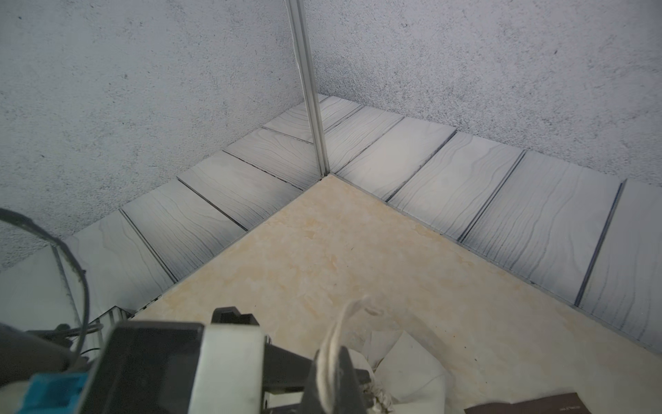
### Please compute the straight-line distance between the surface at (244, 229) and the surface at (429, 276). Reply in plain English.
The straight-line distance between the surface at (244, 229) and the surface at (429, 276) is 20.7 inches.

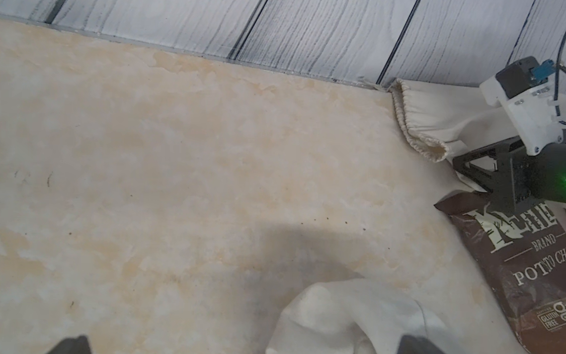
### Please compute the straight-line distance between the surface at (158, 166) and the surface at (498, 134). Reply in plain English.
The straight-line distance between the surface at (158, 166) and the surface at (498, 134) is 15.4 inches.

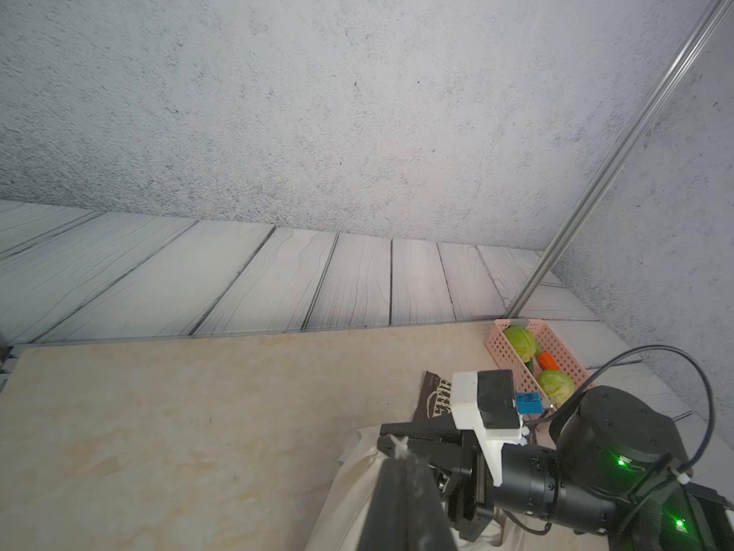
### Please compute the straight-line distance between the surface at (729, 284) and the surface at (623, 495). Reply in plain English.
The straight-line distance between the surface at (729, 284) and the surface at (623, 495) is 25.7 inches.

